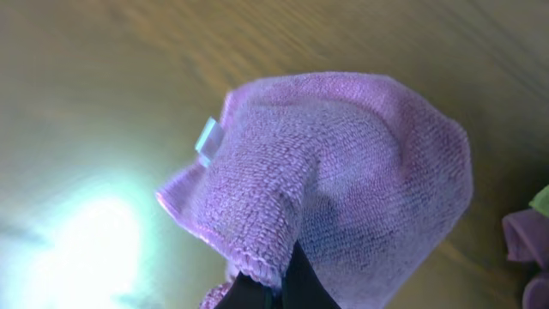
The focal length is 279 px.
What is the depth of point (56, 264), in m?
0.235
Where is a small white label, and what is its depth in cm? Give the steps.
Location: (207, 141)
Edge pixels: (199, 161), (218, 122)
Span in pixels = √((218 − 199)² + (161 − 122)²) = 43 px
Actual span ≈ 3.8 cm
Depth = focal length × actual span ÷ span in pixels = 279 × 3.8 ÷ 43 = 24.7 cm
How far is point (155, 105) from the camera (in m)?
0.251
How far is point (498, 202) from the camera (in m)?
0.264
